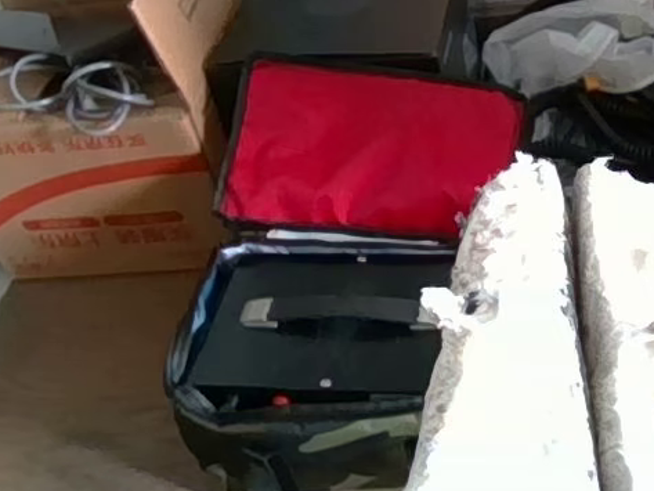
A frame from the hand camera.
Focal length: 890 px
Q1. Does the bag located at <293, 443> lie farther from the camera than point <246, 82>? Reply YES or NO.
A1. NO.

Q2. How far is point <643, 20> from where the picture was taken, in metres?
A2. Approximately 1.141 m.

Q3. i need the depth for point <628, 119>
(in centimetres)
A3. Approximately 106.7 cm.

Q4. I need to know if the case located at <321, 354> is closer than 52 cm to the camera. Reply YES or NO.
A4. NO.

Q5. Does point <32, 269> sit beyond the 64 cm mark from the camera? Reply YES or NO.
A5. YES.

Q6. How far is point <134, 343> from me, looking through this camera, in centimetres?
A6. Approximately 106.9 cm.

